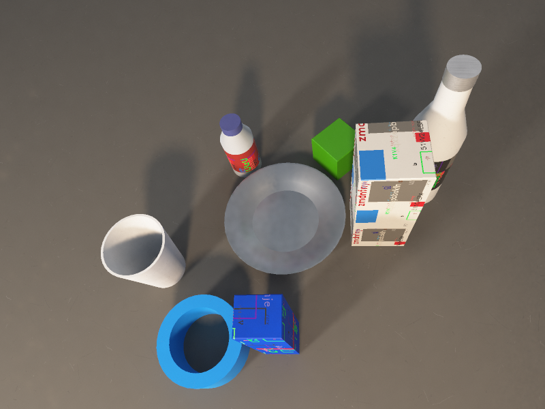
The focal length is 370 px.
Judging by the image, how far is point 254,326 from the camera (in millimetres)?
322

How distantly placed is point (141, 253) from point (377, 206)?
33.6 cm

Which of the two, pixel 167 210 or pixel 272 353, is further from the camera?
pixel 167 210

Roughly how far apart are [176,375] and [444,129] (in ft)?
1.348

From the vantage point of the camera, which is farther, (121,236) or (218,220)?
(218,220)

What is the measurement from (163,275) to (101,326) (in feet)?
0.450

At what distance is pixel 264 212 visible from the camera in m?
0.559

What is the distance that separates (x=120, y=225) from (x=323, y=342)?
0.301 metres

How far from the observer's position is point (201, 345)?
1.612ft

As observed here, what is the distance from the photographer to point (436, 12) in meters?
0.693

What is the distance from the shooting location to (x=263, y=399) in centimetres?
45.1

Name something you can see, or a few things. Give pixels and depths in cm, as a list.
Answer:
- cup [140,251]: 52.6 cm
- block [334,148]: 52.9 cm
- bottle [239,145]: 52.4 cm

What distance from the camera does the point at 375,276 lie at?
49.6 cm

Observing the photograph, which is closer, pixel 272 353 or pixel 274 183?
pixel 272 353

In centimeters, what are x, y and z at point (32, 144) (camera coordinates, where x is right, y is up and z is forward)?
(-45.9, 11.4, 70.2)

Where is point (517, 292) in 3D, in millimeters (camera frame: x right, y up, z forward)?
(307, -111, 461)

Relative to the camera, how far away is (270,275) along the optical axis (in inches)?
20.44

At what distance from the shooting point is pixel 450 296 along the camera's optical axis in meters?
0.471
